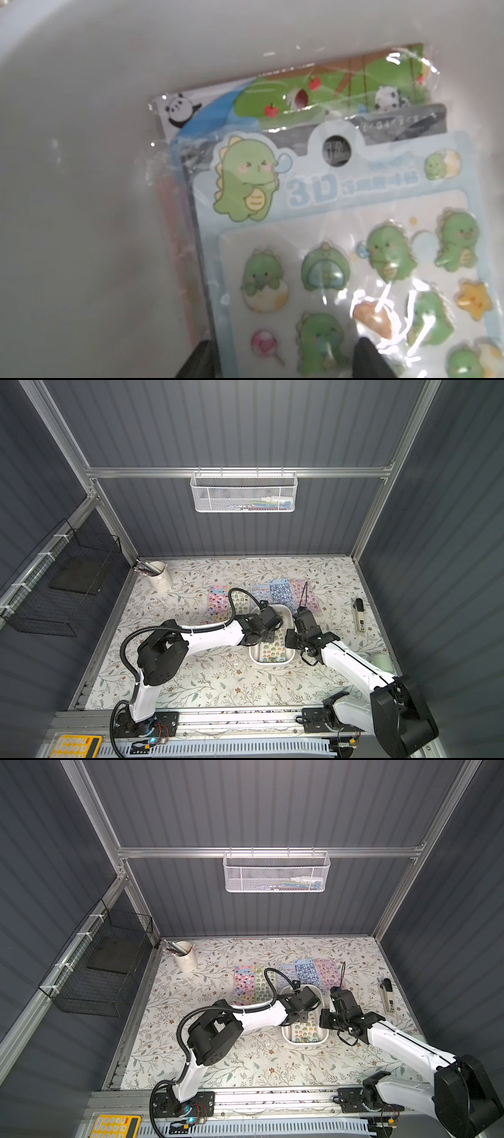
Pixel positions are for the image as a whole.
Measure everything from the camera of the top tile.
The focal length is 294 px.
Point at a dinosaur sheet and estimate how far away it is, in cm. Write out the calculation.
Position in the image: (344, 272)
Endpoints: (210, 314), (492, 272)
Span in pixels = sqrt((492 - 210)^2 + (314 - 272)^2) = 285 px
Actual span: about 8.3 cm
Distance = focal length * actual span / span in pixels = 294 * 8.3 / 285 = 8.6 cm
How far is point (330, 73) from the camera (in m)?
0.09
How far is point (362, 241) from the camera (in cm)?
8.4
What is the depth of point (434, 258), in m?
0.09
